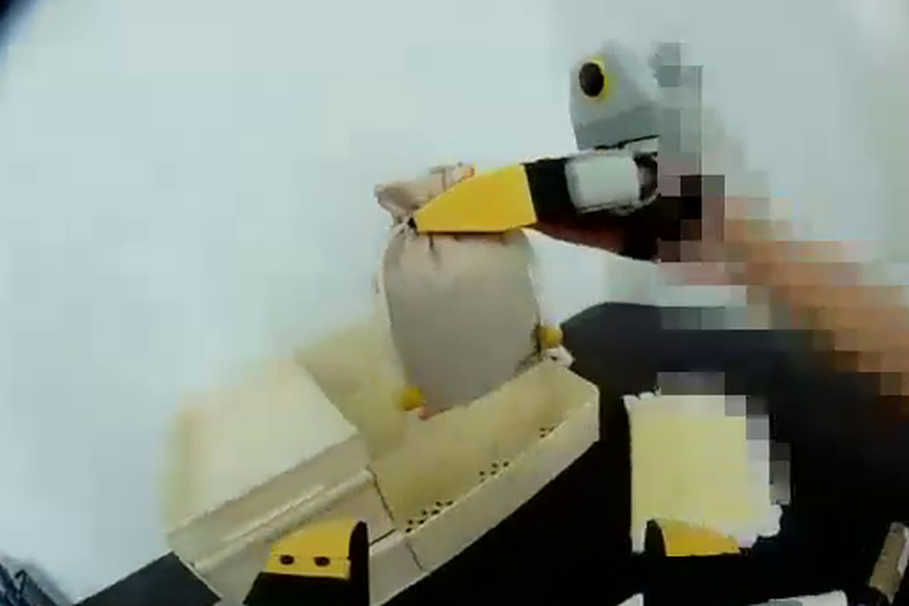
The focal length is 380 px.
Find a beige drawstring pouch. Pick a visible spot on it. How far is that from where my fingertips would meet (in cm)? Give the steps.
Where the fingertips would meet: at (491, 504), depth ~ 12.4 cm
Beige drawstring pouch: at (458, 295), depth ~ 14.9 cm
Ahead = object depth - fingertip depth = 14.9 - 12.4 = 2.5 cm
Right of the fingertips ~ -1.4 cm
Down from the fingertips ~ -7.6 cm
Distance = sqrt(ahead**2 + right**2 + down**2) = sqrt(2.5**2 + (-1.4)**2 + (-7.6)**2) = 8.1 cm
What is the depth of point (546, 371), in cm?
37.4
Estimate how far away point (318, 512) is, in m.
0.181
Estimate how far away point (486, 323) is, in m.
0.156
